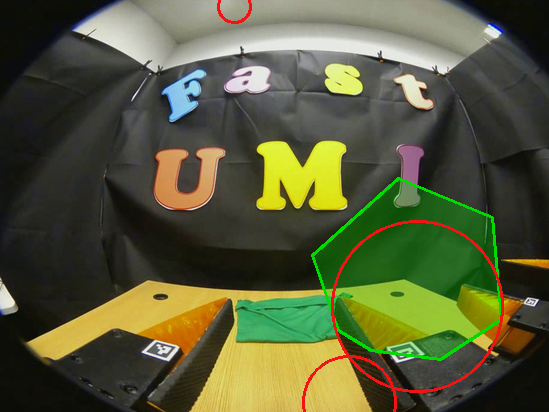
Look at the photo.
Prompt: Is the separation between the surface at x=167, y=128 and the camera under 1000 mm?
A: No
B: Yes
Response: B: Yes

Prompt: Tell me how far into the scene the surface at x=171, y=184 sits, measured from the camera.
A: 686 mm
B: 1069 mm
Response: A: 686 mm

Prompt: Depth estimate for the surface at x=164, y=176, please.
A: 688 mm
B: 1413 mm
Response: A: 688 mm

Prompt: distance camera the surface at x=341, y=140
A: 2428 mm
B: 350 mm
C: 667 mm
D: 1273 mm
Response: C: 667 mm

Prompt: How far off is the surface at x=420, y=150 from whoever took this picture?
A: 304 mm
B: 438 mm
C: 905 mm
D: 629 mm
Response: D: 629 mm

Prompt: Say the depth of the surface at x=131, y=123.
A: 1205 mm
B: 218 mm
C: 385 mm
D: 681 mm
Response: D: 681 mm

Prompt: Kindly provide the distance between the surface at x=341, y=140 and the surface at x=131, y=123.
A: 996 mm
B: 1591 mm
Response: A: 996 mm

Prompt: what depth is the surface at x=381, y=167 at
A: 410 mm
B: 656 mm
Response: B: 656 mm

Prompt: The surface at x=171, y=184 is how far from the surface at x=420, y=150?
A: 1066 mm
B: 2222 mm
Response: A: 1066 mm

